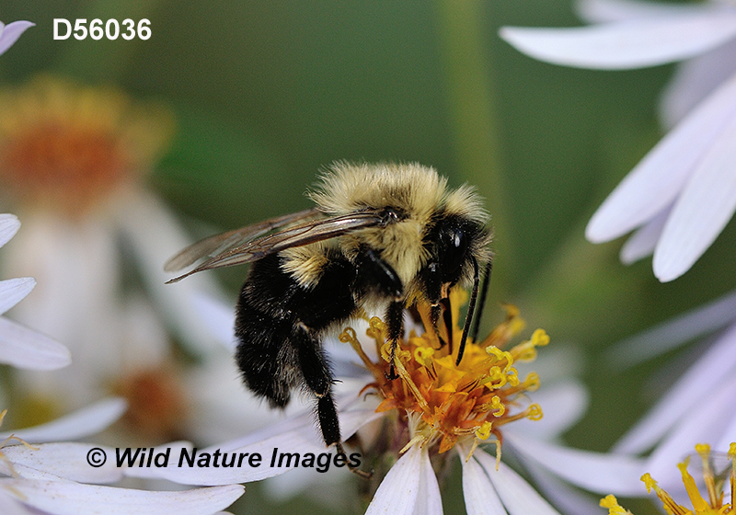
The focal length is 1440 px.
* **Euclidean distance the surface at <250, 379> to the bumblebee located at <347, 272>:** 7 mm
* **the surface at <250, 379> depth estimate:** 66 mm
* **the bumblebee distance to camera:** 65 mm
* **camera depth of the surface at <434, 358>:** 67 mm
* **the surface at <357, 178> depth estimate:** 66 mm
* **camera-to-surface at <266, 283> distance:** 65 mm
